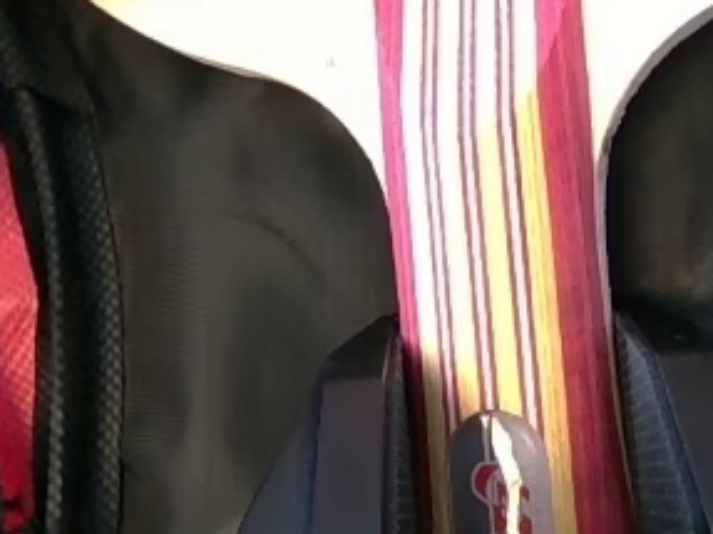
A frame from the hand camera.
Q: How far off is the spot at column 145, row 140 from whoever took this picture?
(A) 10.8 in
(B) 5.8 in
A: (B) 5.8 in
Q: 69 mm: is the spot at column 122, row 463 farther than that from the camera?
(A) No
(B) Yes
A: (B) Yes
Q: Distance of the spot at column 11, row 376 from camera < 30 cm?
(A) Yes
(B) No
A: (A) Yes
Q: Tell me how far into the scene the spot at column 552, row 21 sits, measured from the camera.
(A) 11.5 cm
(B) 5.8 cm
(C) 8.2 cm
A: (A) 11.5 cm
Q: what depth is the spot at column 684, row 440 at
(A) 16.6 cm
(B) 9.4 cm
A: (B) 9.4 cm
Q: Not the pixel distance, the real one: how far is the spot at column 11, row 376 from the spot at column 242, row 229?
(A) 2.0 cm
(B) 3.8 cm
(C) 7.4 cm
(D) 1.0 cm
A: (B) 3.8 cm
